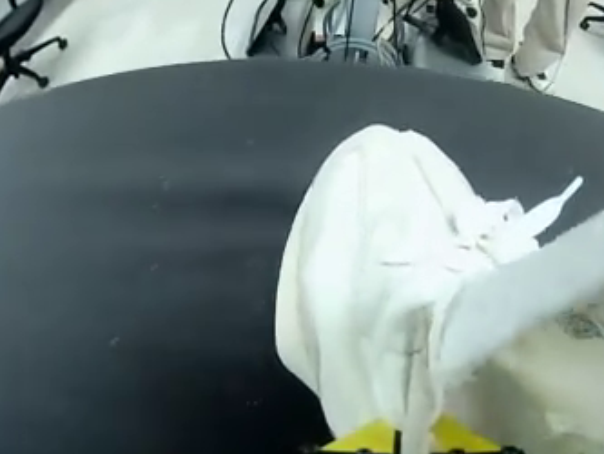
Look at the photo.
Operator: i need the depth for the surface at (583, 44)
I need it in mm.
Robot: 1615 millimeters
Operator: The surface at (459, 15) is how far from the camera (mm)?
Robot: 885 millimeters
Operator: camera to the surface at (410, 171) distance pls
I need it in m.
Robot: 0.160 meters
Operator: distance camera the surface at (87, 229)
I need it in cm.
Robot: 24.2 centimeters
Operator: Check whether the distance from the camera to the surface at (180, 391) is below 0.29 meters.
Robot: yes
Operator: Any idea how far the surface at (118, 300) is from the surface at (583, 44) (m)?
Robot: 2.475 meters
